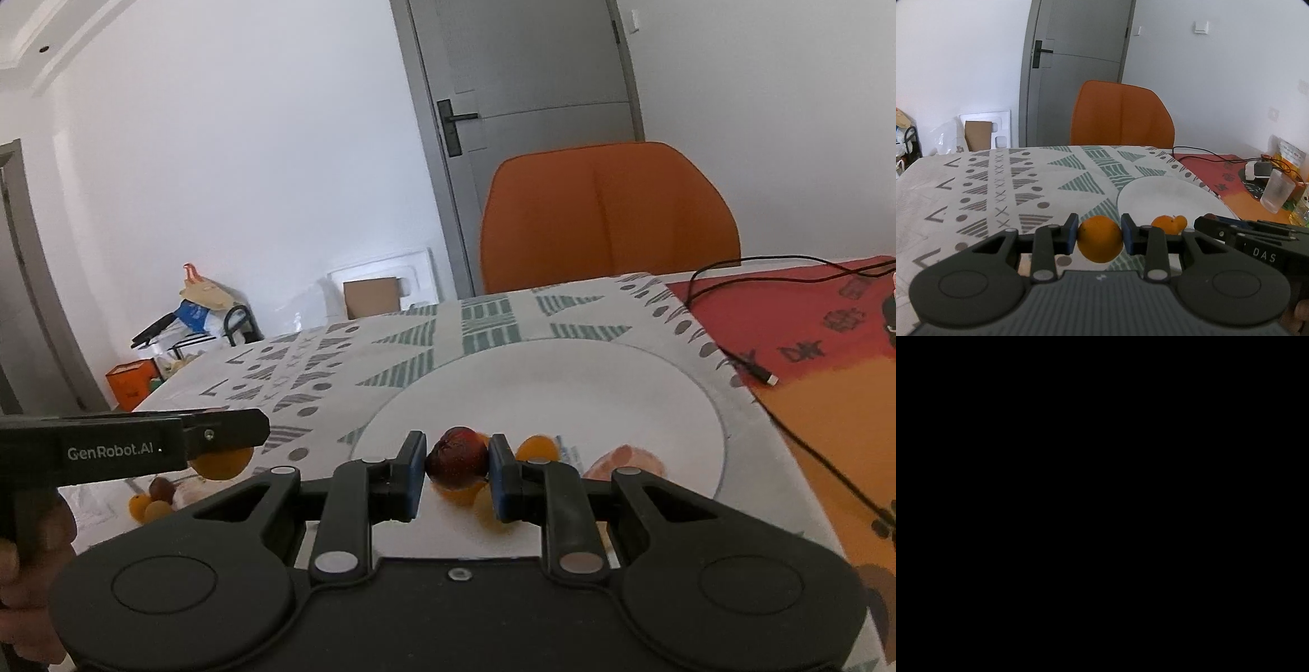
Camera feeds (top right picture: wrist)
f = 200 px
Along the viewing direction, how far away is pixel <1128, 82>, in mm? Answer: 1584 millimeters
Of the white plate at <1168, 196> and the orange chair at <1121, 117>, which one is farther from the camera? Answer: The orange chair
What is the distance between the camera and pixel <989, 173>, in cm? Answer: 32.9 centimeters
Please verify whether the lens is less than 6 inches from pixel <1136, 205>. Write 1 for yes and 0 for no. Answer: 0
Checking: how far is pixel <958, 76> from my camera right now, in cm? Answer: 110.1 centimeters
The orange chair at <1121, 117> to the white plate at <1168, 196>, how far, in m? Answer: 0.542 meters
